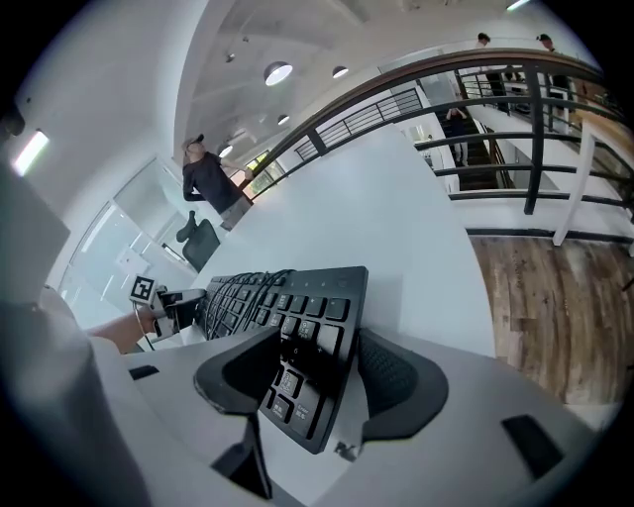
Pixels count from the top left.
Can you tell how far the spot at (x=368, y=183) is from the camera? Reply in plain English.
The camera is separated from the spot at (x=368, y=183) by 25.4 cm.

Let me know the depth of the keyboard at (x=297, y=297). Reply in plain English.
The depth of the keyboard at (x=297, y=297) is 11.5 cm.

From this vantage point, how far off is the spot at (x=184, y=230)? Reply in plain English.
The spot at (x=184, y=230) lies at roughly 103.3 cm from the camera.

